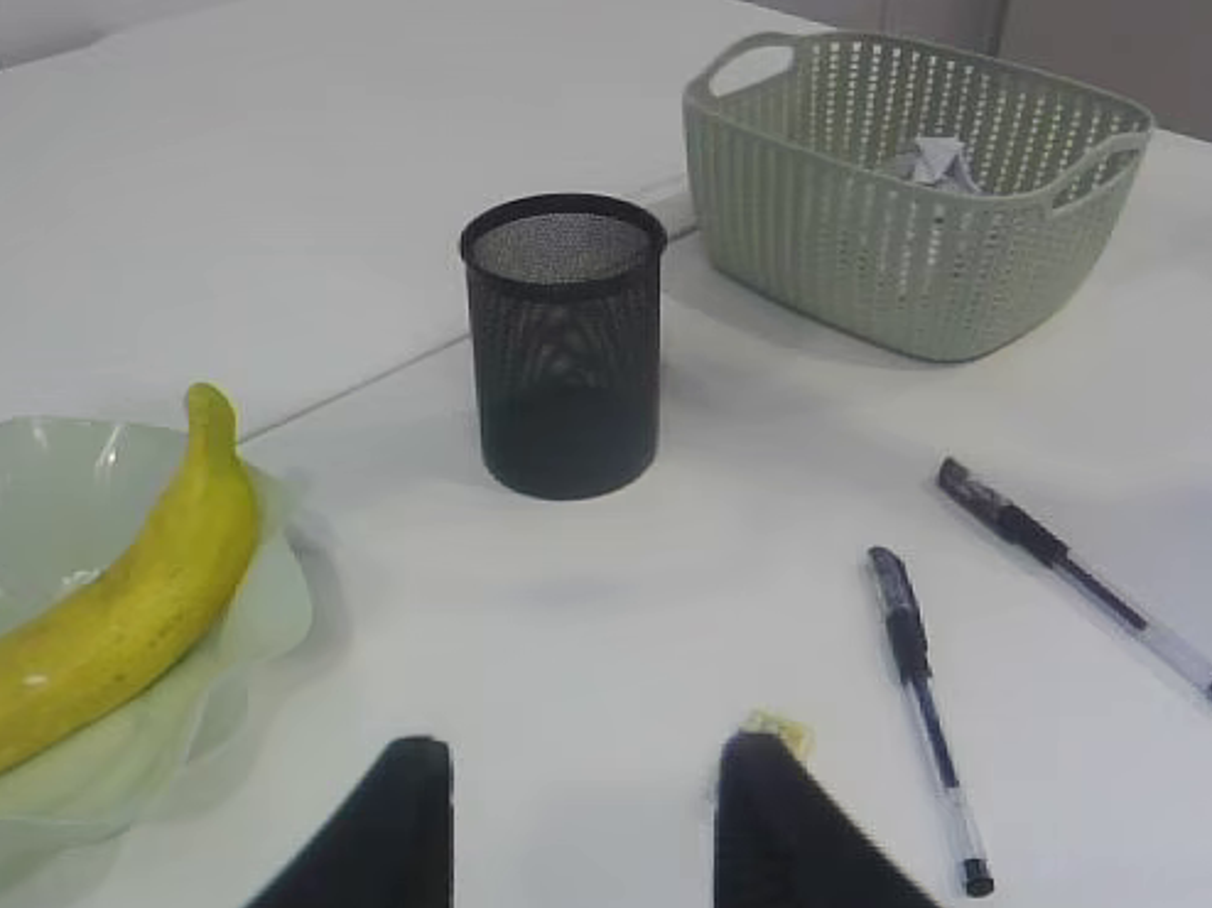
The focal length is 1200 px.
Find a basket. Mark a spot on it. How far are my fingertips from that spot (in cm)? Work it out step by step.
Where the fingertips would meet: pixel (586, 821), depth ~ 12.0 cm
Basket: pixel (931, 273), depth ~ 54.5 cm
Ahead = object depth - fingertip depth = 54.5 - 12.0 = 42.5 cm
Right of the fingertips ~ 16.3 cm
Down from the fingertips ~ -13.5 cm
Total distance = sqrt(ahead**2 + right**2 + down**2) = sqrt(42.5**2 + 16.3**2 + (-13.5)**2) = 47.5 cm
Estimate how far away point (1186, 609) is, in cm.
44.9
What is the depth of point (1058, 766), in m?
0.396
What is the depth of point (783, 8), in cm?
153.4
